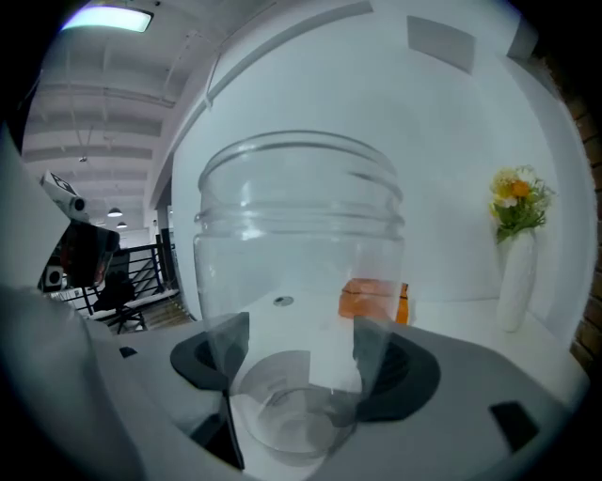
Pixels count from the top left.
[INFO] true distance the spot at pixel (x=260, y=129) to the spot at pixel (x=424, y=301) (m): 0.87
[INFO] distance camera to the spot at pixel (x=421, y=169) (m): 0.27
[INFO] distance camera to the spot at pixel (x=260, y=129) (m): 0.52
